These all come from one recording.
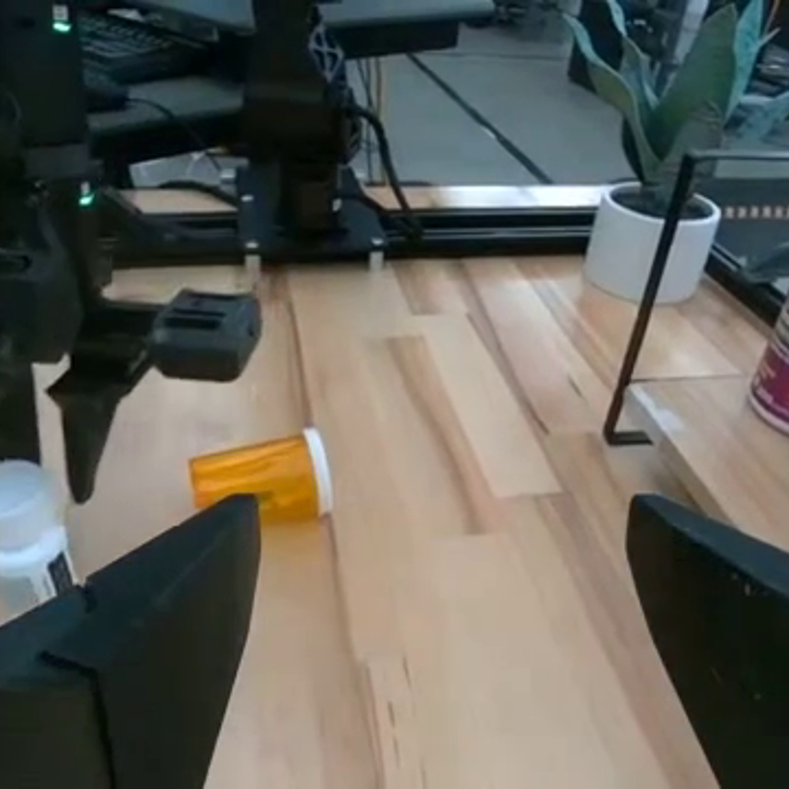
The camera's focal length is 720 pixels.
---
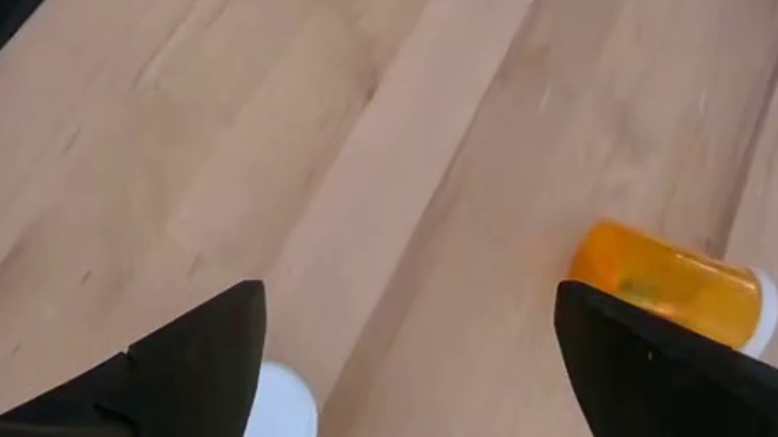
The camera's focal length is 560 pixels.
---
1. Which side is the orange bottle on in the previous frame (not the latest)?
left
